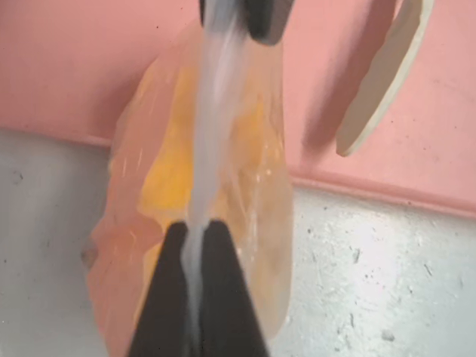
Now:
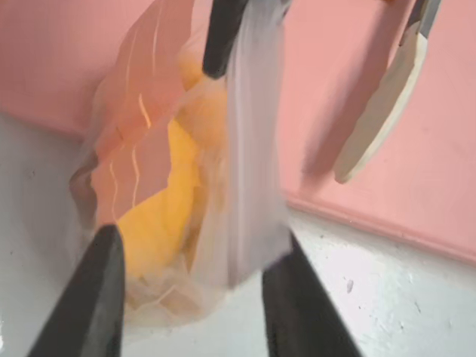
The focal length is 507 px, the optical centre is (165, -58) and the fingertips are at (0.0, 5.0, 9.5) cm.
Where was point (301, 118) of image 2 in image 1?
[301, 87]
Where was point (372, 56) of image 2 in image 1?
[376, 9]
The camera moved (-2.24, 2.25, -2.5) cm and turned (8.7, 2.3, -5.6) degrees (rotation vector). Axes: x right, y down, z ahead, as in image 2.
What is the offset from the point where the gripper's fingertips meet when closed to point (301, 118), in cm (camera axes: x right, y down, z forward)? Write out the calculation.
Match in image 1: (301, 87)
Lens distortion: small
Corrected for the turn = (301, 87) rotated by (-8.7, -2.3, 5.6) degrees = (267, 185)
Shift in y = 185 - 118 = 67 px
Pixels from centre = 185 - (-58) = 243 px
Depth = (focal length × move down - pixels from centre × move ahead) / shift = (507 × 2.25 - 243 × (-2.5)) / 67 = (1140.75 - (-607.5)) / 67 = 1748.25 / 67 = 26.1 cm
Right of the camera ≈ 6.9 cm
Down from the camera ≈ 8.5 cm
From the fingertips = (right, down, depth) - fingertips = (6.9, 8.5, 26.1) - (0.0, 5.0, 9.5) = (6.9, 3.5, 16.6) cm
If I closed now, would that point be between the fingertips? no
